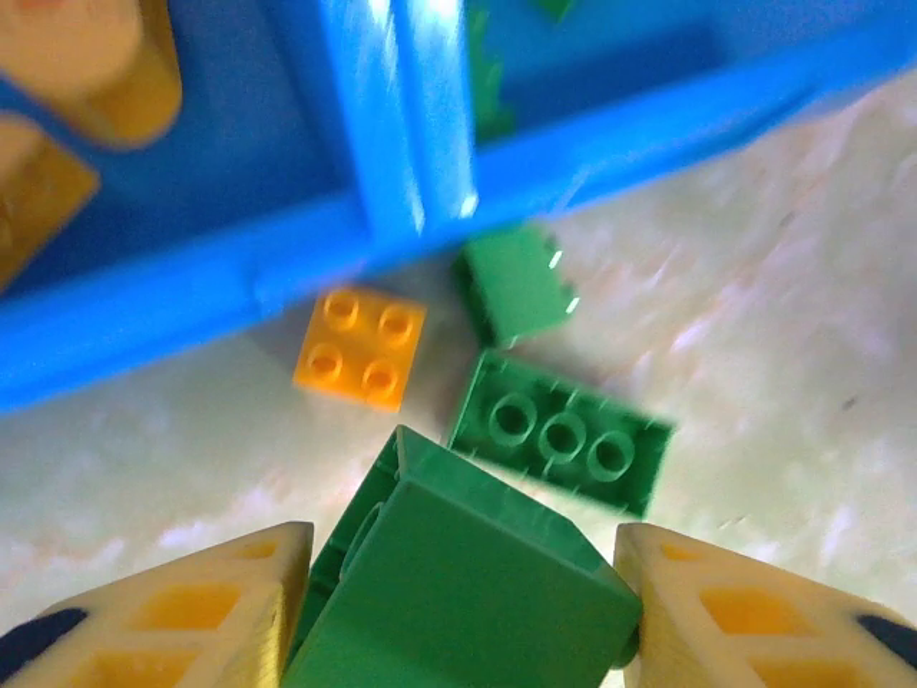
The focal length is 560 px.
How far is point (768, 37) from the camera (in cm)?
20.8
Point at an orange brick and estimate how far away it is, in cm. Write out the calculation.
Pixel: (364, 333)
Endpoints: (308, 330), (411, 359)
Apparent size = sqrt((411 - 308)^2 + (359 - 330)^2) = 107 px
Real size ≈ 3.1 cm
Depth = focal length * real size / apparent size = 560 * 3.1 / 107 = 16.2 cm
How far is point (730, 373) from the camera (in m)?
0.200
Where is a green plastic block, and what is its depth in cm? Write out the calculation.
Pixel: (530, 422)
Endpoints: (464, 397), (658, 467)
Apparent size = sqrt((658 - 464)^2 + (467 - 397)^2) = 206 px
Real size ≈ 6.3 cm
Depth = focal length * real size / apparent size = 560 * 6.3 / 206 = 17.1 cm
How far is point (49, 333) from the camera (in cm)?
11.6
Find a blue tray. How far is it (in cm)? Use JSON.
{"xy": [320, 161], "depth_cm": 17.9}
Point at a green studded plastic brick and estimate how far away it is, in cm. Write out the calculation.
Pixel: (517, 297)
Endpoints: (495, 234), (535, 333)
Apparent size = sqrt((535 - 495)^2 + (333 - 234)^2) = 107 px
Real size ≈ 3.0 cm
Depth = focal length * real size / apparent size = 560 * 3.0 / 107 = 15.7 cm
